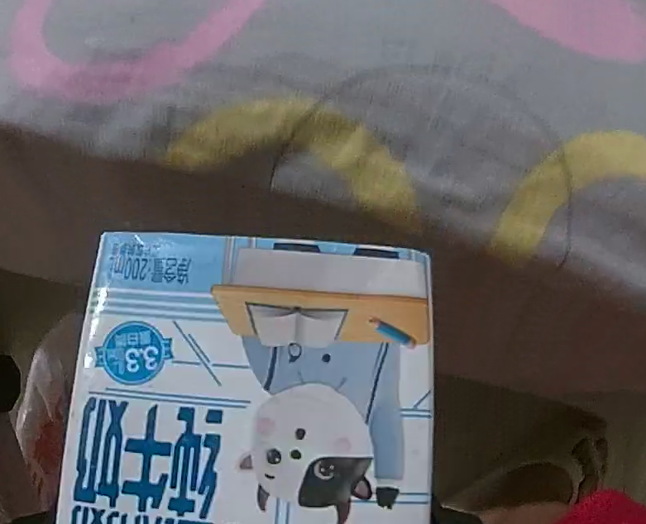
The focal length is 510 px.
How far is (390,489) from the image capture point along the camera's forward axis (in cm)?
7.5

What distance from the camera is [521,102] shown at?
0.158 m

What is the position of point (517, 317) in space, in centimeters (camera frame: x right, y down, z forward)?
(9.0, 2.3, 22.2)

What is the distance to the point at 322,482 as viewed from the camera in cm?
7.4

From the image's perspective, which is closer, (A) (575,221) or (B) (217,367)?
(B) (217,367)

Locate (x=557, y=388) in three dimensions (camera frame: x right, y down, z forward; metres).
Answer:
(0.173, 0.084, 0.333)

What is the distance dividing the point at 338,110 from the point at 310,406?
0.106m

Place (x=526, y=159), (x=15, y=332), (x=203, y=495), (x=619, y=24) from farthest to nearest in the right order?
(x=15, y=332)
(x=619, y=24)
(x=526, y=159)
(x=203, y=495)

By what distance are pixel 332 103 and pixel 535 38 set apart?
0.087 m

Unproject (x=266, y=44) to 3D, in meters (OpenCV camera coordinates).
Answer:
(-0.016, -0.073, 0.158)

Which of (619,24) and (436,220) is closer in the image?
(436,220)

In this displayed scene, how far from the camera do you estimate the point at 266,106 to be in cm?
15.7

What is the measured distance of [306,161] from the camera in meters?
0.164

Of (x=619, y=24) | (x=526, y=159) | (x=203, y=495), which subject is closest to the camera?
(x=203, y=495)

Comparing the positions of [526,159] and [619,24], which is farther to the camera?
[619,24]

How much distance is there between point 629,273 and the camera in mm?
163

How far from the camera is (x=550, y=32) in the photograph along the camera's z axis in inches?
6.79

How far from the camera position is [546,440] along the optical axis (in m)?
0.511

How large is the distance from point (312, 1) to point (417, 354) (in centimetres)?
13.6

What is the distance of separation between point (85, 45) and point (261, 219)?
0.307 ft

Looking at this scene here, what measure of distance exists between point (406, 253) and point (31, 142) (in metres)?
0.138

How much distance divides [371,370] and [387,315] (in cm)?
1.0

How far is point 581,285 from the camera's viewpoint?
0.556ft
